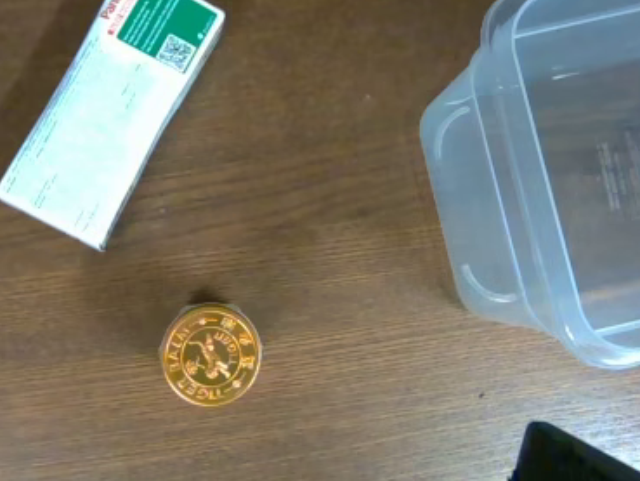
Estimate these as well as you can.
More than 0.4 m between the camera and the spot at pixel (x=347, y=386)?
nope
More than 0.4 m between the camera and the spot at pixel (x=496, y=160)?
nope
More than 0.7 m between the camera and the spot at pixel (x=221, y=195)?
nope
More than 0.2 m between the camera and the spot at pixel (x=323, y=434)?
yep
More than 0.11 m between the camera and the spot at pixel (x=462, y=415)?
yep
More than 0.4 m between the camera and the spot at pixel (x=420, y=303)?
nope
